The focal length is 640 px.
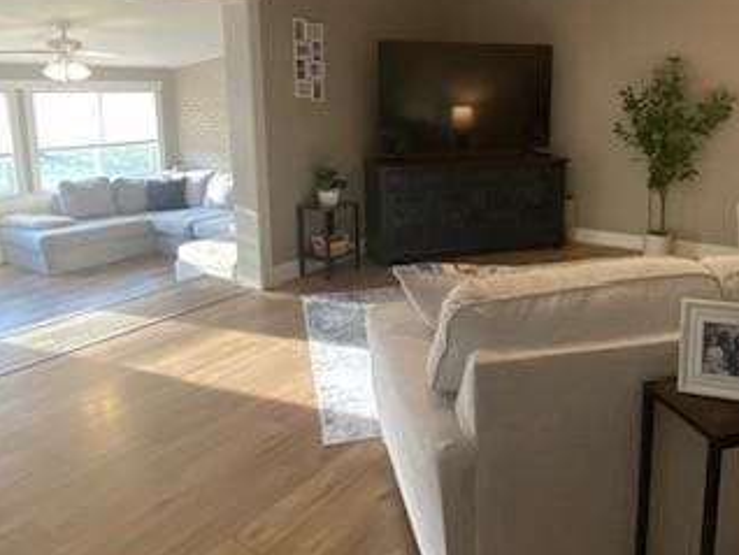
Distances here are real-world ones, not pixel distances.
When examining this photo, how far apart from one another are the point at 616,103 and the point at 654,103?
1.35ft

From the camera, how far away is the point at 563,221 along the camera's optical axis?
17.8 feet

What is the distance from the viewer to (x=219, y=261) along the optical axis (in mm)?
5382

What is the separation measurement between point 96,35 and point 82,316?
3.01 meters

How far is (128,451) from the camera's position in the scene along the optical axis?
8.96 feet

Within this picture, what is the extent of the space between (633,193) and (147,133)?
5.80m

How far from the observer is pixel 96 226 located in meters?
6.27

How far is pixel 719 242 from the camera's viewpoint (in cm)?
492

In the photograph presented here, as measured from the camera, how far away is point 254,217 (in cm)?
459

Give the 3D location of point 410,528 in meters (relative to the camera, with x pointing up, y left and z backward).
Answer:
(-0.78, -0.15, -2.16)

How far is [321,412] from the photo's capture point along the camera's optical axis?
2.92 meters

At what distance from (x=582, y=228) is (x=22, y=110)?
5810 mm

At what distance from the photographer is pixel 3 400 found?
323 centimetres

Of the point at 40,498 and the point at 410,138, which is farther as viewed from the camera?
the point at 410,138

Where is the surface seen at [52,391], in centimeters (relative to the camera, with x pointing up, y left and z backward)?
(-50, 146, -330)

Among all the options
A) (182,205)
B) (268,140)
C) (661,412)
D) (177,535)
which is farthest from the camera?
(182,205)

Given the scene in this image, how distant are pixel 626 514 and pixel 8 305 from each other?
4.85 metres

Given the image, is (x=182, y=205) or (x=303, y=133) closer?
(x=303, y=133)

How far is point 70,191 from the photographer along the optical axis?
6691 millimetres

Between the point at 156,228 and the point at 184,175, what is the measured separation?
922mm

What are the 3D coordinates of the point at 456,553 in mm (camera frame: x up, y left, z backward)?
(-600, -204, -1502)

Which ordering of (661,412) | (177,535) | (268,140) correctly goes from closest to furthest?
(661,412) < (177,535) < (268,140)

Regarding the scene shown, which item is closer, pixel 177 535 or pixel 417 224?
pixel 177 535
